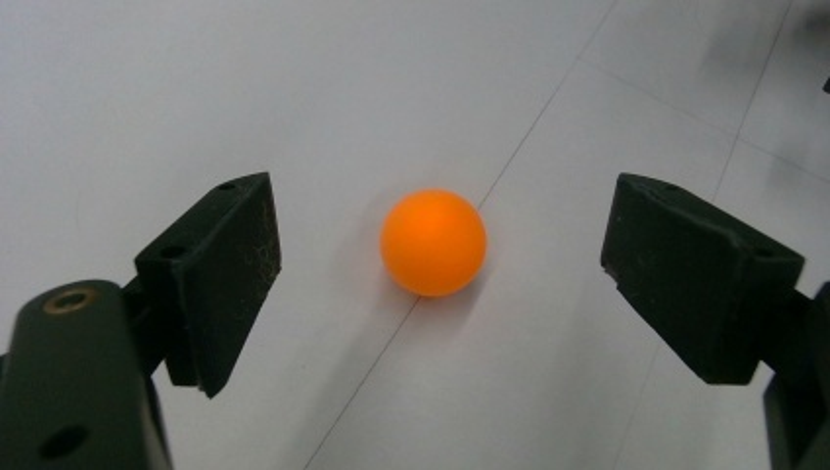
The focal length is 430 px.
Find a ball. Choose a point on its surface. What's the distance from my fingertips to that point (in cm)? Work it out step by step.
Where the fingertips would meet: pixel (433, 216), depth: about 10.8 cm
Ball: pixel (431, 239), depth: about 14.6 cm
Forward = object depth - fingertip depth = 14.6 - 10.8 = 3.8 cm
Right of the fingertips: about 0.1 cm
Down from the fingertips: about 0.6 cm
Straight-line distance = sqrt(forward^2 + right^2 + down^2) = sqrt(3.8^2 + 0.1^2 + 0.6^2) = 3.8 cm
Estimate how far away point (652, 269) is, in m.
0.088
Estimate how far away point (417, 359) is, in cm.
16.2
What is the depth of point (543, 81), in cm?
22.8
